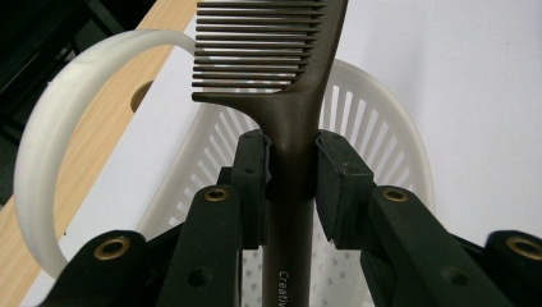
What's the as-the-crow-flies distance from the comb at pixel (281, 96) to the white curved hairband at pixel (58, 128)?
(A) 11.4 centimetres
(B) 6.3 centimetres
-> (B) 6.3 centimetres
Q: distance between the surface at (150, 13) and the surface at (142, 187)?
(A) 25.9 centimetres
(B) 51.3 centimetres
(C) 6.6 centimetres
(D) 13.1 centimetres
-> (A) 25.9 centimetres
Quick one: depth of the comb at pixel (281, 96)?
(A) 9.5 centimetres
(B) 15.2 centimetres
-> (A) 9.5 centimetres
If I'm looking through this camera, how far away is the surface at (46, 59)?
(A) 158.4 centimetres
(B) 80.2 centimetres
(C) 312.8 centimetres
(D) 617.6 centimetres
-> (B) 80.2 centimetres
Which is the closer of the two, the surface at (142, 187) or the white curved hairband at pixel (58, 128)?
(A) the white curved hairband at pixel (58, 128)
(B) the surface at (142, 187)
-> (A) the white curved hairband at pixel (58, 128)
